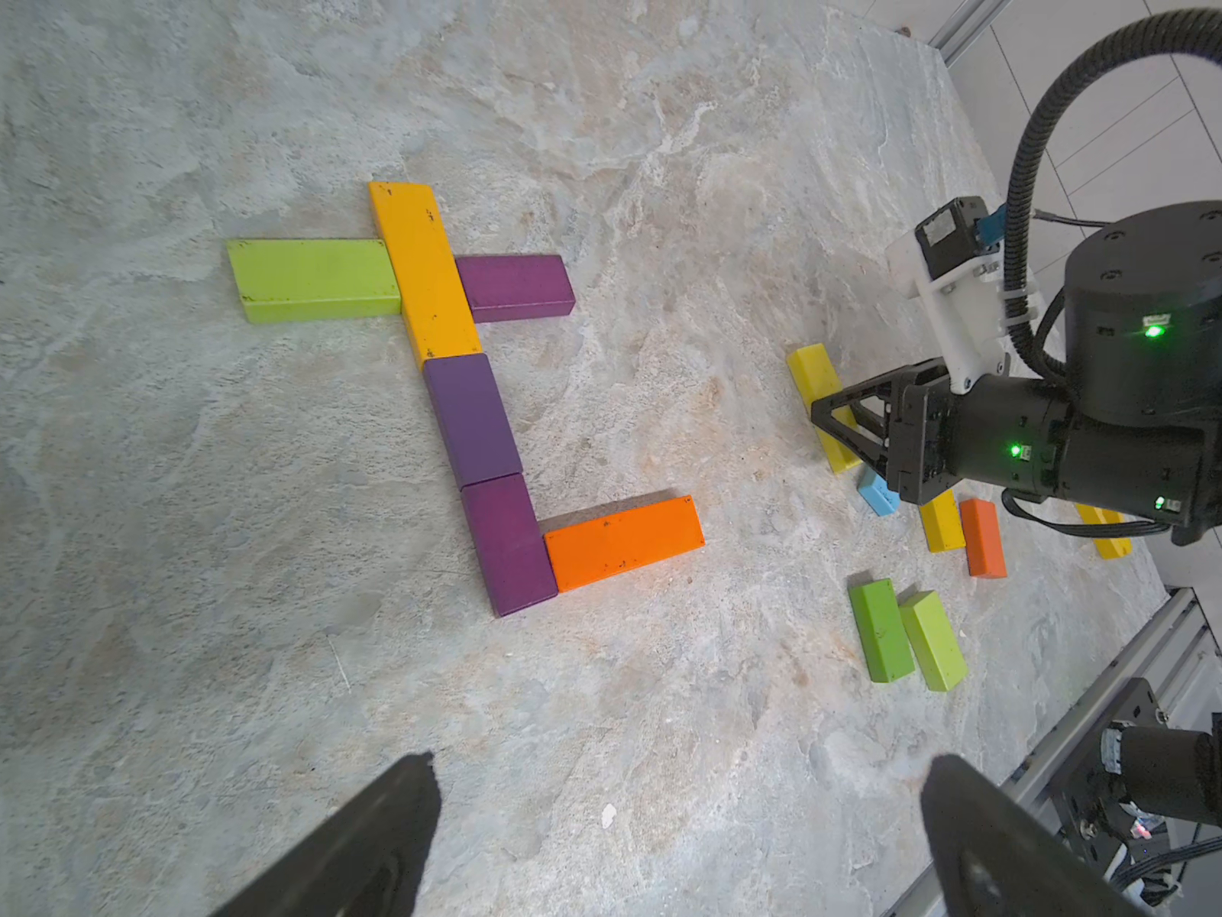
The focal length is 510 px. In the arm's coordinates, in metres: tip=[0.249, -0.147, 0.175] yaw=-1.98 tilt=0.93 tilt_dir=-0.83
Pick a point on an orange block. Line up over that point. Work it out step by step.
Orange block: pixel (600, 549)
Where the gripper would land: (509, 723)
Offset right in the image ≈ 0.033 m
Offset up in the image ≈ 0.074 m
Image right, in the arm's axes = (cos(yaw), sin(yaw)) = (cos(-1.98), sin(-1.98)) = (-0.398, -0.917)
Image up, in the arm's axes = (-sin(yaw), cos(yaw)) = (0.917, -0.398)
Move = offset right · image right + offset up · image up = 0.033 · (-0.398, -0.917) + 0.074 · (0.917, -0.398) = (0.055, -0.060) m
Goal = tip + move = (0.249, -0.147) + (0.055, -0.060) = (0.304, -0.207) m
Distance to move = √(0.055² + (-0.060)²) = 0.081 m
Lined up already (within 0.02 m)? 0.081 ≥ 0.02, so no
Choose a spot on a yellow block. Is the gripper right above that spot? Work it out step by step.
Yellow block: pixel (407, 212)
Where the gripper would land: (509, 723)
Offset right in the image ≈ -0.077 m
Offset up in the image ≈ 0.221 m
Image right, in the arm's axes = (cos(yaw), sin(yaw)) = (cos(-1.98), sin(-1.98)) = (-0.398, -0.917)
Image up, in the arm's axes = (-sin(yaw), cos(yaw)) = (0.917, -0.398)
Move = offset right · image right + offset up · image up = -0.077 · (-0.398, -0.917) + 0.221 · (0.917, -0.398) = (0.233, -0.017) m
Goal = tip + move = (0.249, -0.147) + (0.233, -0.017) = (0.482, -0.164) m
Distance to move = √(0.233² + (-0.017)²) = 0.234 m
Lined up (within 0.02 m)? 0.234 ≥ 0.02, so no
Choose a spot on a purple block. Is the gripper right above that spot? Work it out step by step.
Purple block: pixel (514, 284)
Where the gripper would land: (509, 723)
Offset right in the image ≈ -0.023 m
Offset up in the image ≈ 0.201 m
Image right, in the arm's axes = (cos(yaw), sin(yaw)) = (cos(-1.98), sin(-1.98)) = (-0.398, -0.917)
Image up, in the arm's axes = (-sin(yaw), cos(yaw)) = (0.917, -0.398)
Move = offset right · image right + offset up · image up = -0.023 · (-0.398, -0.917) + 0.201 · (0.917, -0.398) = (0.193, -0.059) m
Goal = tip + move = (0.249, -0.147) + (0.193, -0.059) = (0.442, -0.206) m
Distance to move = √(0.193² + (-0.059)²) = 0.202 m
Lined up (within 0.02 m)? 0.202 ≥ 0.02, so no
